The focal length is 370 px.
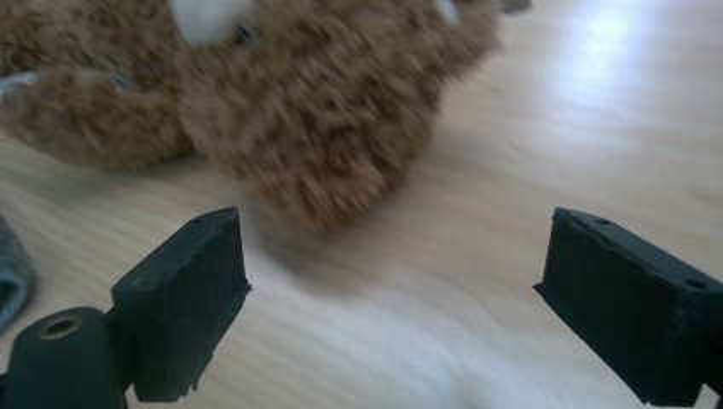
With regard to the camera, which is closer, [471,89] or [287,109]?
[287,109]

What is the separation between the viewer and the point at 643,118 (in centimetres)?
22.7

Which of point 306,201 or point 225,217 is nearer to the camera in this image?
point 225,217

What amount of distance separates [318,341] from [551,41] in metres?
0.281

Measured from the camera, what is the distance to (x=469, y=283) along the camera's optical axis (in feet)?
0.549

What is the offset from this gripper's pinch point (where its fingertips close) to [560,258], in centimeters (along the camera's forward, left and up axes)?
(-2.4, -3.9, -0.6)

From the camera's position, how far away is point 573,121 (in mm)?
228

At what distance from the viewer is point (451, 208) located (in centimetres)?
19.4

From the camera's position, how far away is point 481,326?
15.5 cm

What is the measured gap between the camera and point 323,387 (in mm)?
145

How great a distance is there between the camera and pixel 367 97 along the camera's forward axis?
0.147 m

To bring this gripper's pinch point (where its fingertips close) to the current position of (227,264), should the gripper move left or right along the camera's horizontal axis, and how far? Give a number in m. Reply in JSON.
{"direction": "left", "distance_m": 0.038}

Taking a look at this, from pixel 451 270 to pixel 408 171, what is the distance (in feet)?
0.214

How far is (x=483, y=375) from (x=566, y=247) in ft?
0.265

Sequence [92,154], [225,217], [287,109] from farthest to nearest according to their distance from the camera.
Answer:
[92,154] → [287,109] → [225,217]

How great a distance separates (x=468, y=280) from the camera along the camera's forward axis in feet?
0.553

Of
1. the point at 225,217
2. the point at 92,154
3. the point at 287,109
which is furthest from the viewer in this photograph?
the point at 92,154

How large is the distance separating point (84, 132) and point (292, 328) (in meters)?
0.151

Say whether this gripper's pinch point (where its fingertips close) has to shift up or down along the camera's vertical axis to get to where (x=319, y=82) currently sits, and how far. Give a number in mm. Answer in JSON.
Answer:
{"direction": "up", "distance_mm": 53}

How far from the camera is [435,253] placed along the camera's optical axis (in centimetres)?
17.8

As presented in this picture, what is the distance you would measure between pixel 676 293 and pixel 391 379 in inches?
4.23

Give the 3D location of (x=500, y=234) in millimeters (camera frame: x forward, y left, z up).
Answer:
(182, -69, -15)

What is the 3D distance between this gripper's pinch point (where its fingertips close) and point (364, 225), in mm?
79

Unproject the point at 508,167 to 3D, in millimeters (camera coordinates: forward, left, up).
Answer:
(209, -84, 21)

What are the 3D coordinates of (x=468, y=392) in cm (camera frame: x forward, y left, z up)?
(14.0, -4.1, -7.2)

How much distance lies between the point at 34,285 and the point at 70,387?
0.612 feet

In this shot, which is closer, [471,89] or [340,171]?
[340,171]
